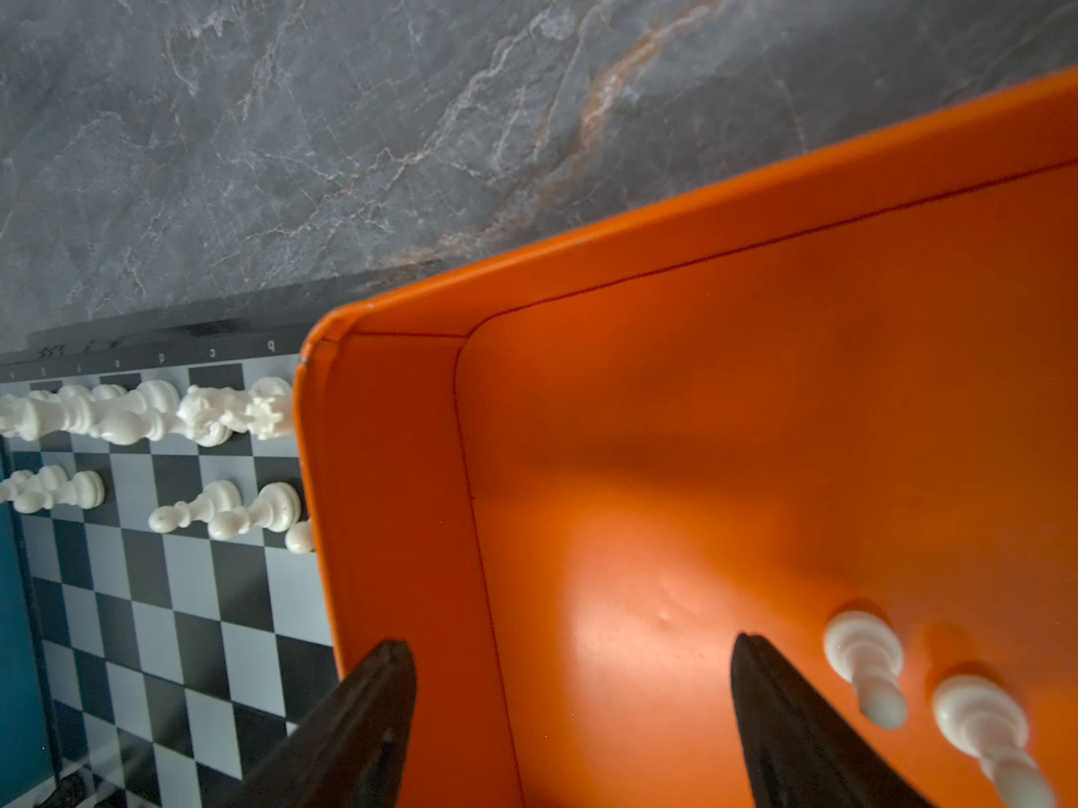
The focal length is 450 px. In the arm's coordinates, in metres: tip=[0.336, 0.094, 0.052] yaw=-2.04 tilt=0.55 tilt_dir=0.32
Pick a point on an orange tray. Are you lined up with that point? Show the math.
Orange tray: at (848, 351)
Spot straight below the gripper: (617, 580)
Error right in the picture ≈ 0.054 m
Error up in the picture ≈ 0.060 m
Picture right, in the arm's axes = (cos(yaw), sin(yaw)) = (cos(-2.04), sin(-2.04)) = (-0.452, -0.892)
Picture up, in the arm's axes = (-sin(yaw), cos(yaw)) = (0.892, -0.452)
Move = error right · picture right + error up · picture up = 0.054 · (-0.452, -0.892) + 0.060 · (0.892, -0.452) = (0.029, -0.075) m
New position = tip + move = (0.336, 0.094) + (0.029, -0.075) = (0.365, 0.019) m
Length of the move = √(0.029² + (-0.075)²) = 0.080 m
Lined up (within 0.02 m)? 0.080 ≥ 0.02, so no
